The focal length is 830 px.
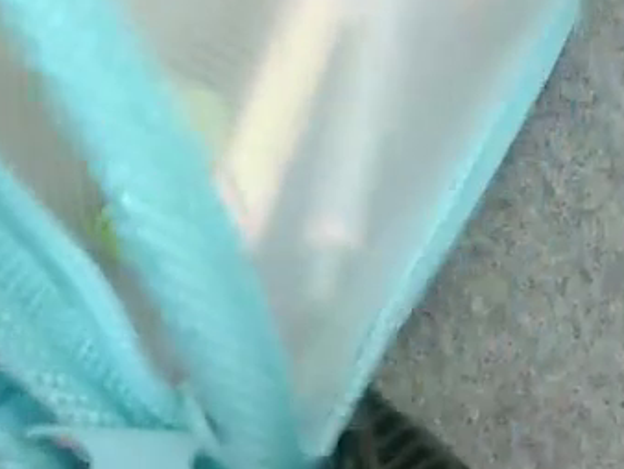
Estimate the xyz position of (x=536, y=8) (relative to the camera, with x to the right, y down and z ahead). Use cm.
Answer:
(6.6, -6.6, 24.7)

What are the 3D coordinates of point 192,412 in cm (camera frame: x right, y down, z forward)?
(-1.5, 2.2, 10.1)

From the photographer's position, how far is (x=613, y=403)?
0.263 m

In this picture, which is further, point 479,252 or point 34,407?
point 479,252

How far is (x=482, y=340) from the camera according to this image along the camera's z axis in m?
0.243

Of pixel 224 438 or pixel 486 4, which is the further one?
pixel 486 4

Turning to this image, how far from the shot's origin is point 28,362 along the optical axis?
9.4 cm

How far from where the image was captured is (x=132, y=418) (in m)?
0.098

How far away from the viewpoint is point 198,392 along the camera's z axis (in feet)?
0.330

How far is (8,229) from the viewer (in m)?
0.096

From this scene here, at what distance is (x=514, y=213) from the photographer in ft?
0.854

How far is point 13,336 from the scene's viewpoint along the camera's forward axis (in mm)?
94

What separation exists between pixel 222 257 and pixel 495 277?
0.169 metres

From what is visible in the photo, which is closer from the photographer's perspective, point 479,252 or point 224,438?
point 224,438

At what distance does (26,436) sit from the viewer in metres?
0.090

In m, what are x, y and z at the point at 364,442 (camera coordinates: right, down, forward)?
(0.007, 0.029, 0.115)

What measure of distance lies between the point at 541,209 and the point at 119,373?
0.195 meters

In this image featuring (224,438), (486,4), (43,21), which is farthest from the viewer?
(486,4)

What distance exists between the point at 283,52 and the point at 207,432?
0.111 metres

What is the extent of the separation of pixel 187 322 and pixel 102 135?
0.077 ft

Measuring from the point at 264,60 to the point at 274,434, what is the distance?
0.106 m

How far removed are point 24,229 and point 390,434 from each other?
0.057 m

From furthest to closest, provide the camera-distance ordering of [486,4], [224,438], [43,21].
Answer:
[486,4] > [224,438] > [43,21]
